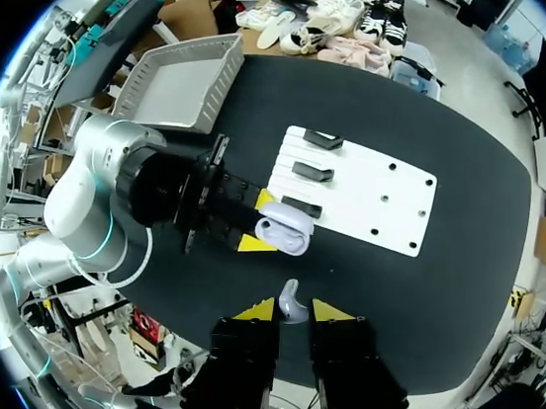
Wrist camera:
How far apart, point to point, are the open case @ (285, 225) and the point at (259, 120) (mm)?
284mm
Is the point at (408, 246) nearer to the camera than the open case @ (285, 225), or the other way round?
the open case @ (285, 225)
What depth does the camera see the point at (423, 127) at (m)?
0.319m
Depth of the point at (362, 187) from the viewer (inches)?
13.1in
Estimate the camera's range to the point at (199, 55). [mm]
424mm
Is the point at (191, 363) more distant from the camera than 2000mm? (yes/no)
no
